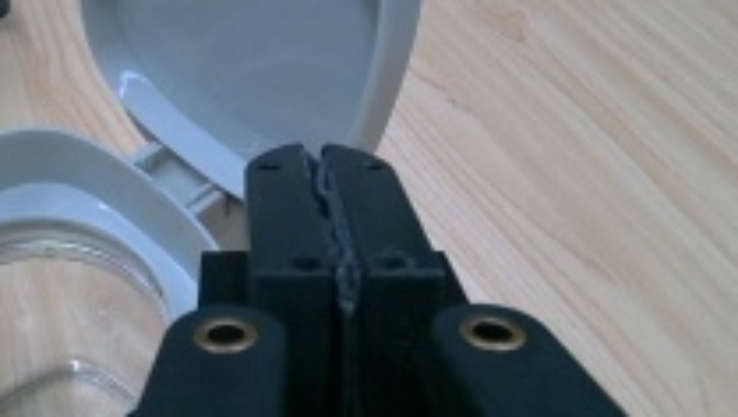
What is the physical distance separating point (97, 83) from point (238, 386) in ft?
0.969

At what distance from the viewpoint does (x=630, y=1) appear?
0.454m

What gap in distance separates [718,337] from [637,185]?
74 millimetres

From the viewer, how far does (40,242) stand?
17.7 centimetres

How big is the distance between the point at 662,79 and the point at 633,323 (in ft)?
0.524

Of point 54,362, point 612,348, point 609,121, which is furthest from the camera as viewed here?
point 609,121

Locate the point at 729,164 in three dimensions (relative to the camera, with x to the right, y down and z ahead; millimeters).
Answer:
(160, -21, 375)

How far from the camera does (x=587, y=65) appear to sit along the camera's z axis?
0.405 metres

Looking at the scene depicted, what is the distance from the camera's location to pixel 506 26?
414mm

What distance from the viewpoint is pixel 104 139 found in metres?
0.308

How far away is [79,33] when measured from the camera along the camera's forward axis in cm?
34.8

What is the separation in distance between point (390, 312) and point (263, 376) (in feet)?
0.063

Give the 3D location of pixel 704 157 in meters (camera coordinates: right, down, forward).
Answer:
(0.150, -0.024, 0.375)

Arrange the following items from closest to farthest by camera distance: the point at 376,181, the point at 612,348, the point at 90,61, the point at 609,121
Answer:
the point at 376,181, the point at 612,348, the point at 90,61, the point at 609,121

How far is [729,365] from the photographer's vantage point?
299mm

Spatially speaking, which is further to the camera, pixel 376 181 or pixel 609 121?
pixel 609 121

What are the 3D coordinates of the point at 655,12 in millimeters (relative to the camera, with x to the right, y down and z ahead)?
(157, -110, 451)

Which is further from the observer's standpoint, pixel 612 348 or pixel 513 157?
pixel 513 157

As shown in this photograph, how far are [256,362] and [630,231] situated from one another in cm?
29.1

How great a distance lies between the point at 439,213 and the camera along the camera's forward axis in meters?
0.319

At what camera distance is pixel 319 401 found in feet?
0.269

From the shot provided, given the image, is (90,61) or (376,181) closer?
(376,181)

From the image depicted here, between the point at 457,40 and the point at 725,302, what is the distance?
0.557 ft
